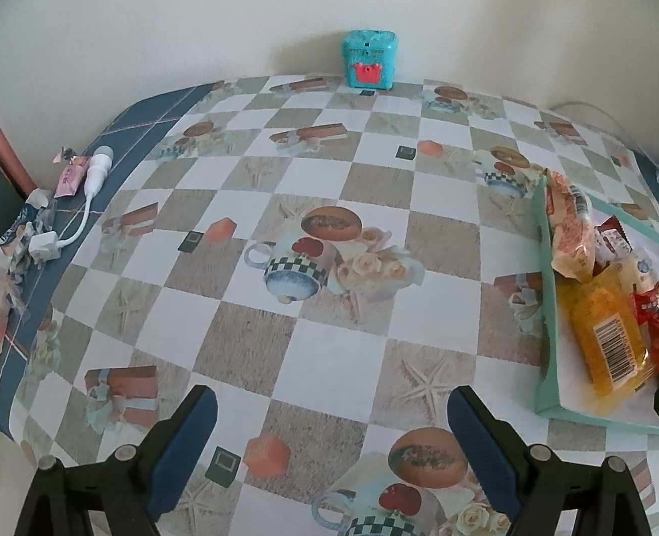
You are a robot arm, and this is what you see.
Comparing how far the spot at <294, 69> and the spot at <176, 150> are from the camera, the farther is the spot at <294, 69>.
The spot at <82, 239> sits 12 inches from the camera.
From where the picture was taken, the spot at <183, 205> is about 12 inches away.
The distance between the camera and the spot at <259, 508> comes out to 6 inches.
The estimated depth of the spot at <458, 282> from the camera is 9 inches.
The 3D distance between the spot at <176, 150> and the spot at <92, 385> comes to 13 inches.
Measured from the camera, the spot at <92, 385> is 8 inches away.
